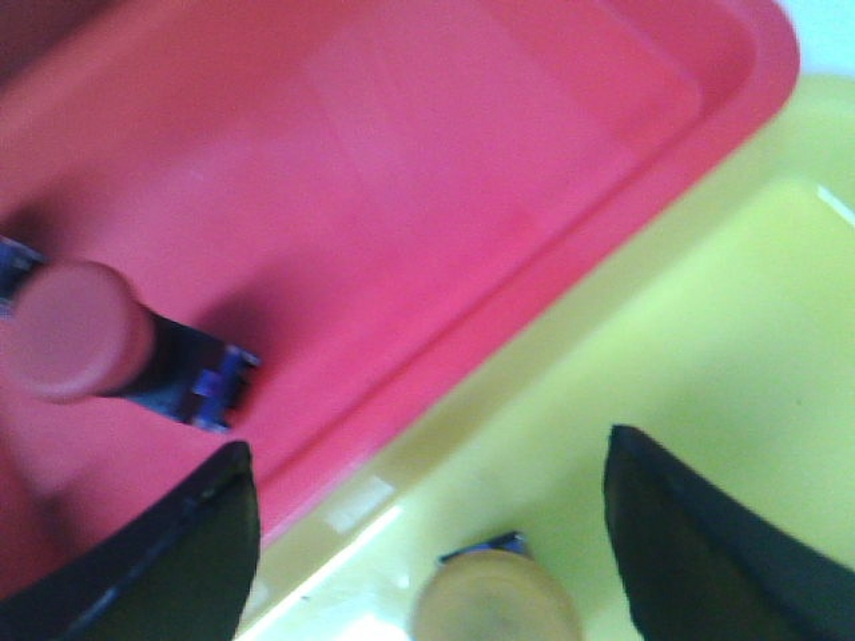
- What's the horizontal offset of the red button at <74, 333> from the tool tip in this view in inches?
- left by 3.7 inches
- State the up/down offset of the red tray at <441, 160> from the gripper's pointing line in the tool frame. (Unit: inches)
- up by 1.3 inches
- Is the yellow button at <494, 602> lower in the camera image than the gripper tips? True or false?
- true
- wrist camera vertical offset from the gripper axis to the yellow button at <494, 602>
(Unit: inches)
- down by 1.6 inches
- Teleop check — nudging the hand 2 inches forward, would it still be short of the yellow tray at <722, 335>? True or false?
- true
